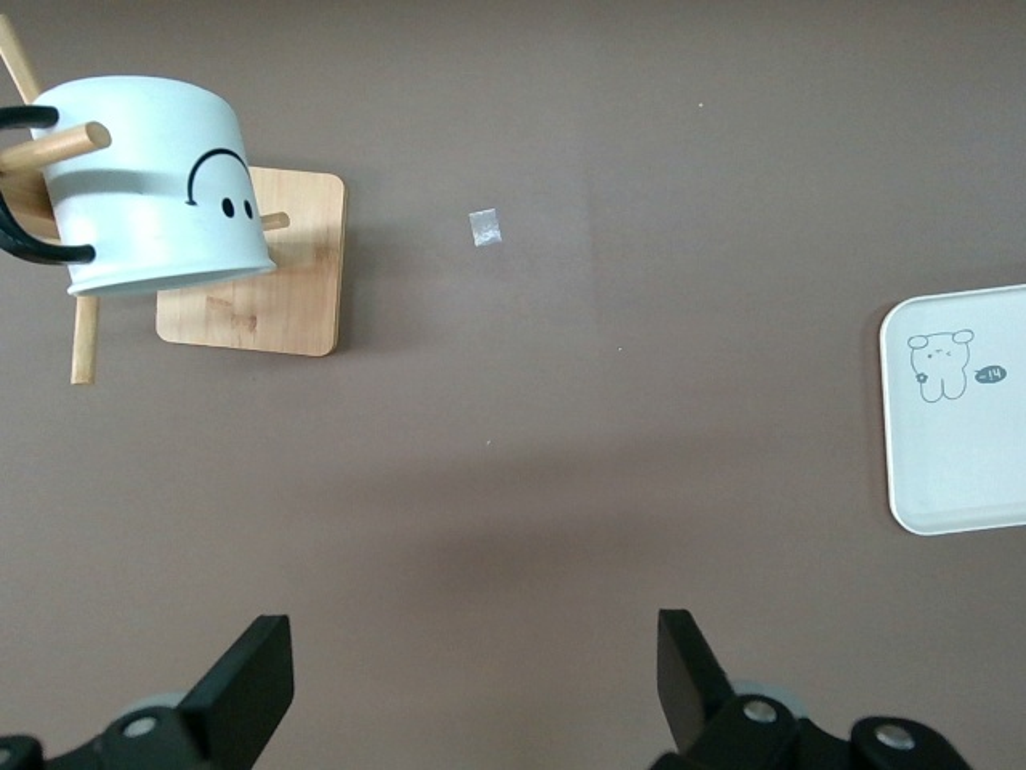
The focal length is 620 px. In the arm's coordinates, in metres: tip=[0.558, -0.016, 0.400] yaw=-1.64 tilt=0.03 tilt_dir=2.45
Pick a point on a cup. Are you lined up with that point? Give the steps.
Cup: at (154, 209)
Going straight down, the gripper lands at: (515, 409)
Gap right in the picture ≈ -0.151 m
Gap up in the picture ≈ 0.134 m
Picture right, in the arm's axes = (cos(yaw), sin(yaw)) = (cos(-1.64), sin(-1.64)) = (-0.069, -0.998)
Picture up, in the arm's axes = (-sin(yaw), cos(yaw)) = (0.998, -0.069)
Move = gap right * picture right + gap up * picture up = -0.151 * (-0.069, -0.998) + 0.134 * (0.998, -0.069) = (0.144, 0.141) m
Target = tip + move = (0.558, -0.016) + (0.144, 0.141) = (0.702, 0.125) m
Length of the move = sqrt(0.144^2 + 0.141^2) = 0.202 m
Lined up (within 0.02 m)? 0.202 >= 0.02, so no
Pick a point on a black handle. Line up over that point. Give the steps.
Black handle: at (20, 244)
Going straight down, the gripper lands at: (515, 409)
Gap right in the picture ≈ -0.189 m
Gap up in the picture ≈ 0.116 m
Picture right, in the arm's axes = (cos(yaw), sin(yaw)) = (cos(-1.64), sin(-1.64)) = (-0.069, -0.998)
Picture up, in the arm's axes = (-sin(yaw), cos(yaw)) = (0.998, -0.069)
Move = gap right * picture right + gap up * picture up = -0.189 * (-0.069, -0.998) + 0.116 * (0.998, -0.069) = (0.129, 0.181) m
Target = tip + move = (0.558, -0.016) + (0.129, 0.181) = (0.687, 0.165) m
Length of the move = sqrt(0.129^2 + 0.181^2) = 0.222 m
Lined up before moving (within 0.02 m)? 0.222 >= 0.02, so no
